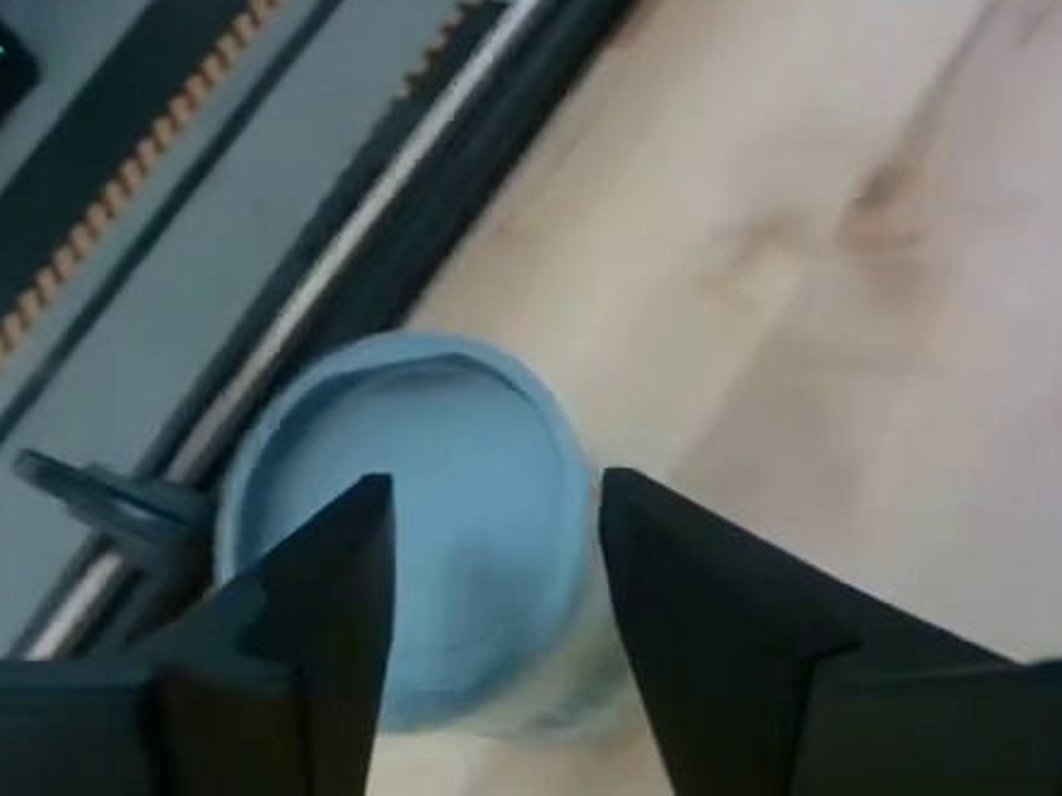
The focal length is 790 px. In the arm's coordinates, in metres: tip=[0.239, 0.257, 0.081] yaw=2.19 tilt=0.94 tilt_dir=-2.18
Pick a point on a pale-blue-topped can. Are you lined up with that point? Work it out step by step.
Pale-blue-topped can: pixel (413, 519)
Where the gripper would land if lowered vertically: (527, 534)
Gap right in the picture: about -0.019 m
Gap up in the picture: about 0.006 m
Picture right, in the arm's axes = (cos(yaw), sin(yaw)) = (cos(2.19), sin(2.19)) = (-0.580, 0.814)
Picture up, in the arm's axes = (-sin(yaw), cos(yaw)) = (-0.814, -0.580)
Move = gap right * picture right + gap up * picture up = -0.019 * (-0.580, 0.814) + 0.006 * (-0.814, -0.580) = (0.006, -0.019) m
New position = tip + move = (0.239, 0.257) + (0.006, -0.019) = (0.245, 0.238) m
Distance to move = sqrt(0.006^2 + (-0.019)^2) = 0.01992 m
Lined up (within 0.02 m)? 0.01992 < 0.02, so yes
